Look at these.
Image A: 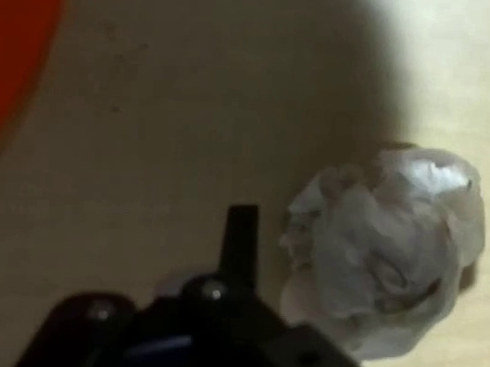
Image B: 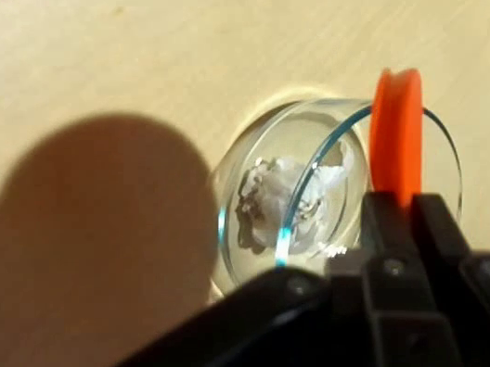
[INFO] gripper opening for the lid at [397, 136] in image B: 0.013 m
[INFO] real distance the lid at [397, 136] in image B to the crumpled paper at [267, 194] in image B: 0.225 m
